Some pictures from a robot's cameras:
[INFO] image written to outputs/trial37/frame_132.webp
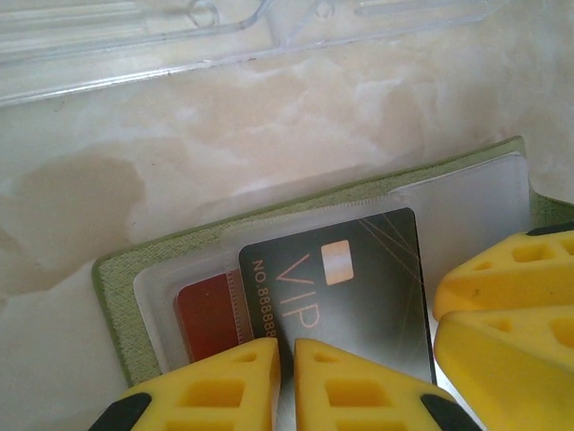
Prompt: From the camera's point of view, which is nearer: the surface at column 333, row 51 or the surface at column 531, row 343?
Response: The surface at column 531, row 343.

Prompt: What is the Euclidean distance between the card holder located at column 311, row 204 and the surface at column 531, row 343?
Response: Around 62 mm.

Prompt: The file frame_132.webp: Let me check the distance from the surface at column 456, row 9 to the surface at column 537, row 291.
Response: Around 106 mm.

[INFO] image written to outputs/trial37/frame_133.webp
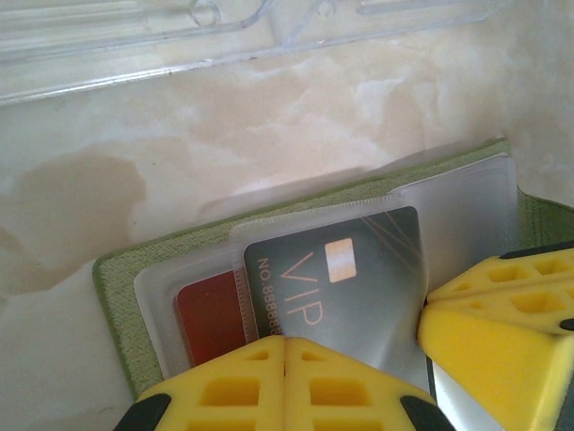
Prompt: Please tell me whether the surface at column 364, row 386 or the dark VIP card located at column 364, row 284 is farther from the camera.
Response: The dark VIP card located at column 364, row 284.

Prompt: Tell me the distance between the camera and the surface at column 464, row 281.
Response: Around 117 mm.

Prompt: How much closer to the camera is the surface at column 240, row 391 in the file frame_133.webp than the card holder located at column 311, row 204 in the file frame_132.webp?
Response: 39 mm.

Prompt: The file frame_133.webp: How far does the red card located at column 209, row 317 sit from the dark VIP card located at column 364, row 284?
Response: Around 44 mm.

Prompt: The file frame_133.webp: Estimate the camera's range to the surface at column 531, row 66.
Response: Around 164 mm.

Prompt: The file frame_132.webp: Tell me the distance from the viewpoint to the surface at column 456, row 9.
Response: Around 140 mm.

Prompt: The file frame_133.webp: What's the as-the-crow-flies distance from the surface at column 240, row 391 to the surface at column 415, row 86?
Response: Around 113 mm.

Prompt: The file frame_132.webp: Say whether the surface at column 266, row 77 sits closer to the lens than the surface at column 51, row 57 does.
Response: No.

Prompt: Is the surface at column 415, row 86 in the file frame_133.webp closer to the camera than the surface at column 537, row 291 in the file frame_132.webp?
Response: No.

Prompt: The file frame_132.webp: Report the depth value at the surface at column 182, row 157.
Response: Around 92 mm.

